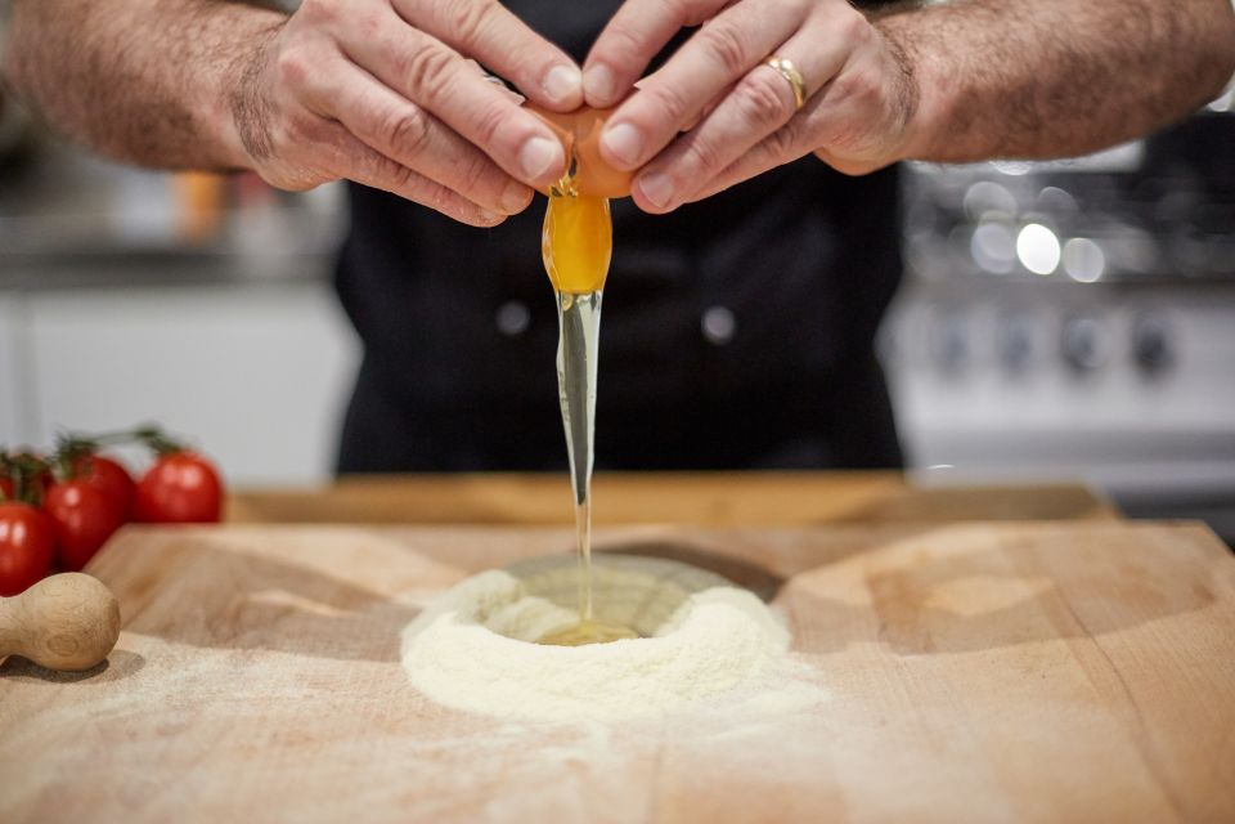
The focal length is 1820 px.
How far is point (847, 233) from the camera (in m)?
0.996
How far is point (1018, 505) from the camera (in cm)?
95.0
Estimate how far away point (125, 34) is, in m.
0.857
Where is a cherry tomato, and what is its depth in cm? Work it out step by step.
Pixel: (81, 520)
Edges: (79, 569), (81, 479)
Span in the image = sqrt((81 - 79)**2 + (569 - 479)**2) = 90 px
True span ~ 4.3 cm
Depth = focal length * true span / span in the image = 1820 * 4.3 / 90 = 87.0 cm
